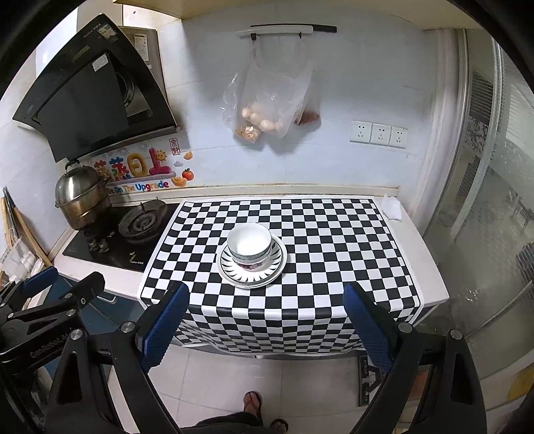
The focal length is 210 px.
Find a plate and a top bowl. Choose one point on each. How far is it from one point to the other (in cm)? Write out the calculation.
Plate: pixel (230, 271), depth ~ 55.3 cm
Top bowl: pixel (249, 240), depth ~ 52.1 cm
Offset across the image ~ 10.5 cm
Depth offset = 55.3 - 52.1 = 3.2 cm
Total distance = sqrt(offset across the image**2 + depth offset**2) = sqrt(10.5**2 + 3.2**2) = 11.0 cm
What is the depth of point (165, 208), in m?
0.780
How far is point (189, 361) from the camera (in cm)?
100.3
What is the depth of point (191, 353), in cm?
104.7
